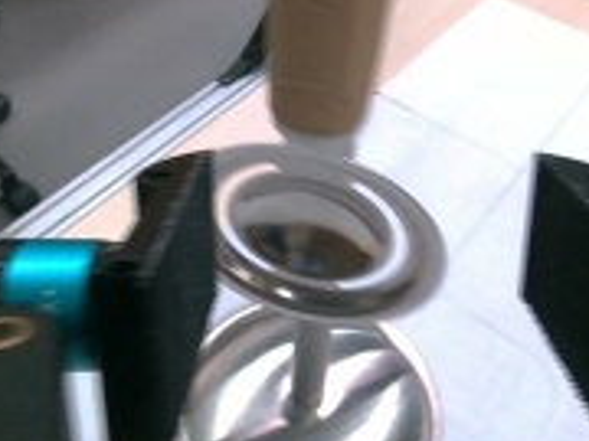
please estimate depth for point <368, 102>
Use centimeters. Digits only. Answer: 14.5
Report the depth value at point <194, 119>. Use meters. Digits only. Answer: 1.411
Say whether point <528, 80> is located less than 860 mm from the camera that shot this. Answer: Yep.
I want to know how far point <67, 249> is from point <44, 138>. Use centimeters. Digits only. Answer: 139.2
